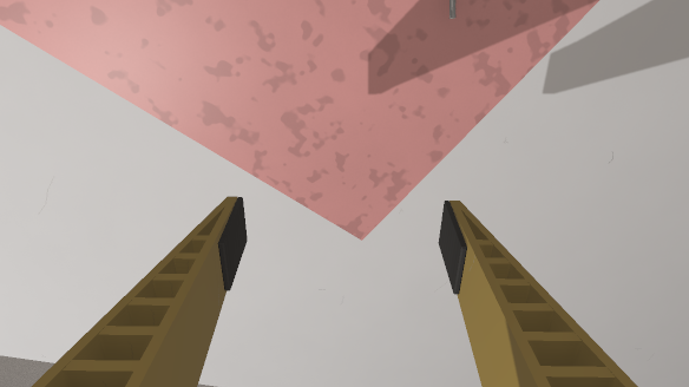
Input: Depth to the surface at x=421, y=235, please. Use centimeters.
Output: Around 26.6 cm.
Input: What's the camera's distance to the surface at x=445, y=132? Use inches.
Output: Looks like 9.0 in.
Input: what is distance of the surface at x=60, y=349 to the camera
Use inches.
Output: 12.3 in or so.
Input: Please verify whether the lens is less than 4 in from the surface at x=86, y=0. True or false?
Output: False.
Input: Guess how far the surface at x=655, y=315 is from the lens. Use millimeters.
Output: It's 308 mm away.
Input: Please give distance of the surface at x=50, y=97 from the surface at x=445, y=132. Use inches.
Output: They're about 7.6 in apart.
